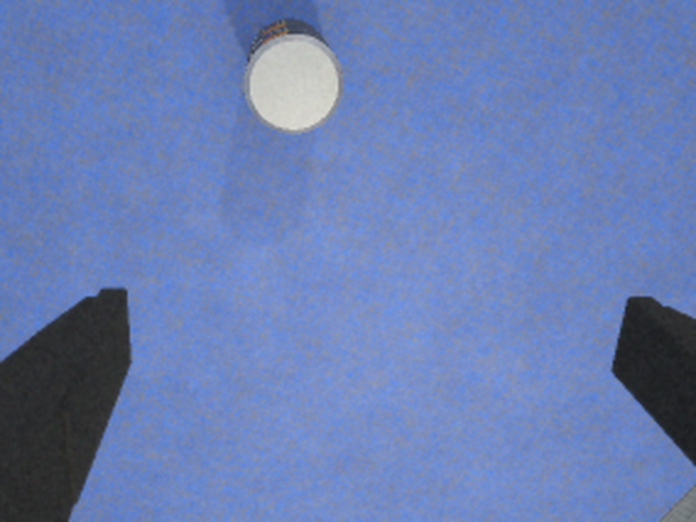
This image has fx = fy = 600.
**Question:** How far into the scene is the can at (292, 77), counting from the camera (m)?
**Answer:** 0.378 meters.

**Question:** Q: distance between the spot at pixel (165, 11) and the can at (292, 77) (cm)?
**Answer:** 16.2 centimeters.

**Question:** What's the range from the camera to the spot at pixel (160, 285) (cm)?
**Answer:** 57.1 centimeters.

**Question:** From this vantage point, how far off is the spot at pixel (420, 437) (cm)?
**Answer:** 69.1 centimeters.

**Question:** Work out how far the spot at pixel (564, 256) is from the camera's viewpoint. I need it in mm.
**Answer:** 607 millimeters.

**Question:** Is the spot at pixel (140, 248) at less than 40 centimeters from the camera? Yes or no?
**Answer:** No.

